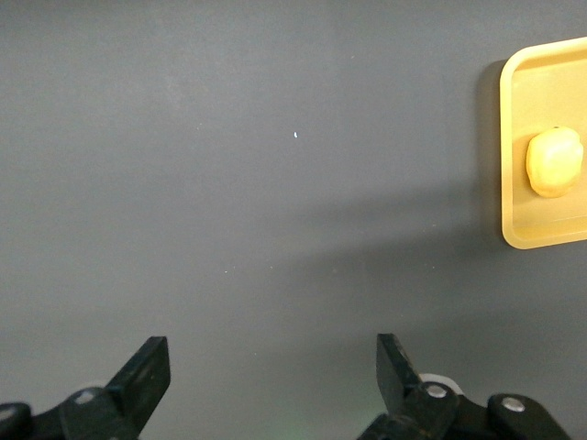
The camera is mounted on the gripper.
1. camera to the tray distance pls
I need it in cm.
48.5
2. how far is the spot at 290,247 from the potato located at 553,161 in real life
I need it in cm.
35.6
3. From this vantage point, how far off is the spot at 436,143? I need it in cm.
47.9
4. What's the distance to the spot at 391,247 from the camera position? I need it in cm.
51.5
